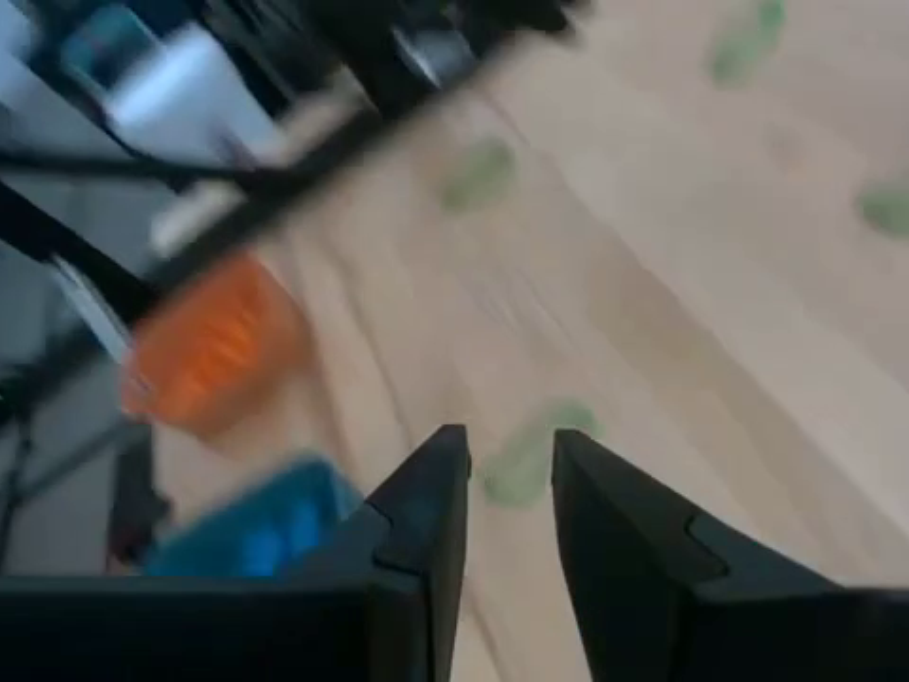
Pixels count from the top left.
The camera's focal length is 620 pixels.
depth at the blue basket at (275, 521) = 379 mm
the orange basket at (220, 341)_width = 155 mm
the orange basket at (220, 341) depth (from camera) = 521 mm
